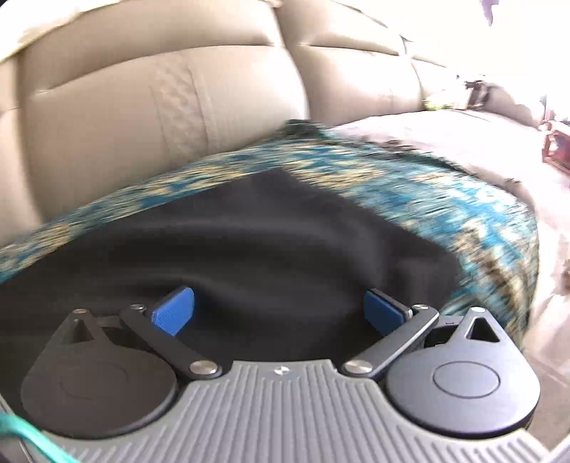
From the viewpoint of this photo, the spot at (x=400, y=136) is 519 millimeters away.
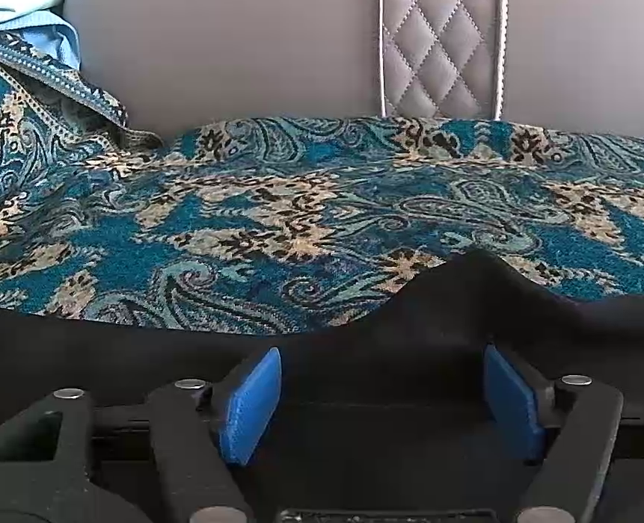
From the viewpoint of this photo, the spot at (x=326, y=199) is 291 millimeters away.
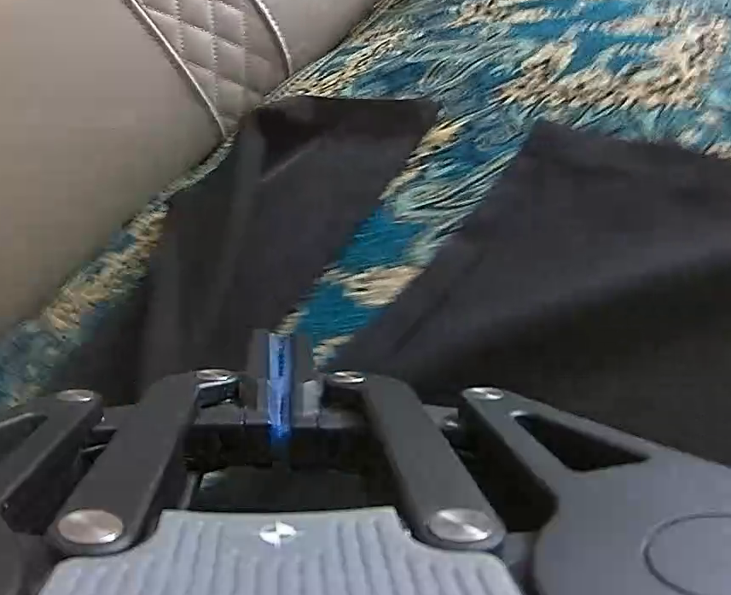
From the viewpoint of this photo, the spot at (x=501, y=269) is 231 millimeters away.
